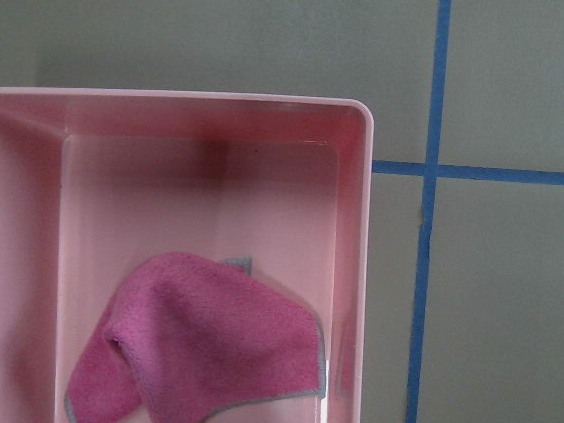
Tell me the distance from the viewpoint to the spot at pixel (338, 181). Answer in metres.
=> 0.373
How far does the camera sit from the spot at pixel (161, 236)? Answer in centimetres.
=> 37.7
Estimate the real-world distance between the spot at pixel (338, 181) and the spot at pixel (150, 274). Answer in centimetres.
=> 16.2
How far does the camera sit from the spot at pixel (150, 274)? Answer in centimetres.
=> 32.7
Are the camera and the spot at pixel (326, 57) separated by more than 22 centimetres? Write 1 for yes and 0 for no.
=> 1
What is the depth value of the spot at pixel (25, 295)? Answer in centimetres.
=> 34.5
